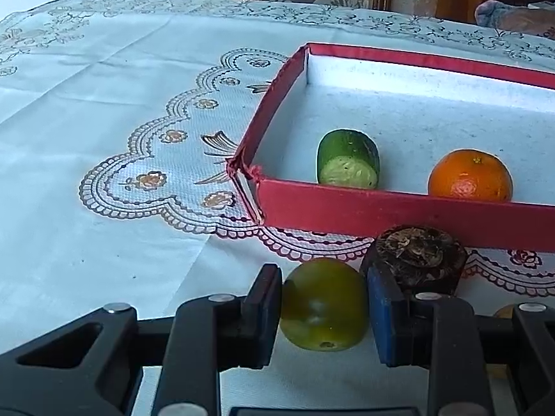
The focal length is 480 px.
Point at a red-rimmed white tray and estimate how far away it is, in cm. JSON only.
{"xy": [554, 131], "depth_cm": 34.7}
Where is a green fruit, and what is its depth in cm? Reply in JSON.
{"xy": [323, 310], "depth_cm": 13.7}
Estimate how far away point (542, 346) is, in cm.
7.6
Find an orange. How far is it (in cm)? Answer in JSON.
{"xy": [465, 174], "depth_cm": 22.9}
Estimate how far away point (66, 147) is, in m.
0.28
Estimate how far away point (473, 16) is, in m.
1.20
